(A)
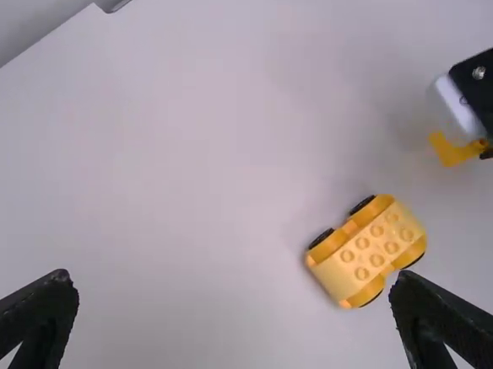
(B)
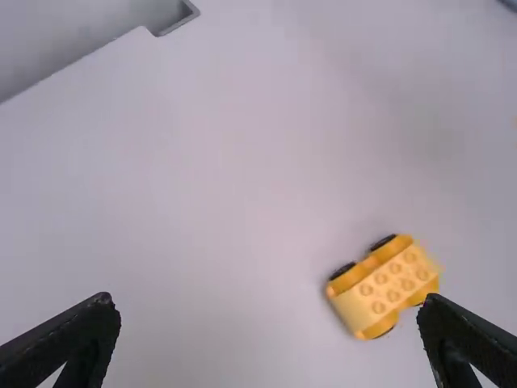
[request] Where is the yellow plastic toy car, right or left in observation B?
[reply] Right.
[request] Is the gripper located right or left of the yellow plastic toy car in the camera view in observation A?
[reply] Left.
